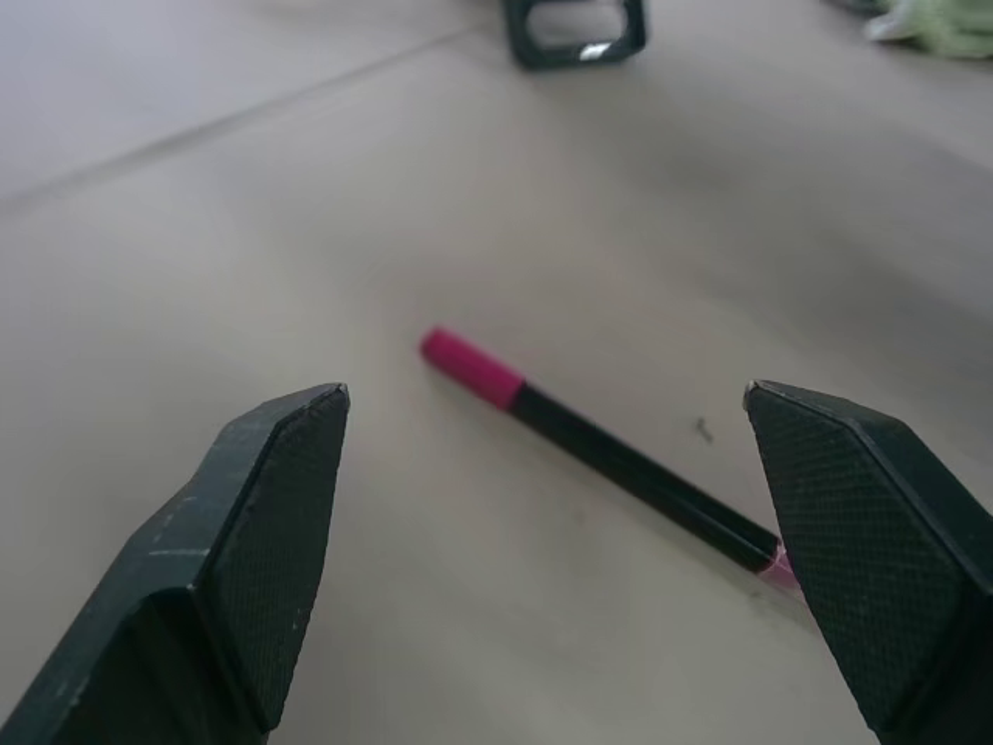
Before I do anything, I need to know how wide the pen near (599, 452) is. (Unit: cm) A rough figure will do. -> About 1 cm across.
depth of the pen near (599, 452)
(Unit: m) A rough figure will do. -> Close to 0.17 m.
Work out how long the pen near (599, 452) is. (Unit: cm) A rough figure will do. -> 11 cm, roughly.
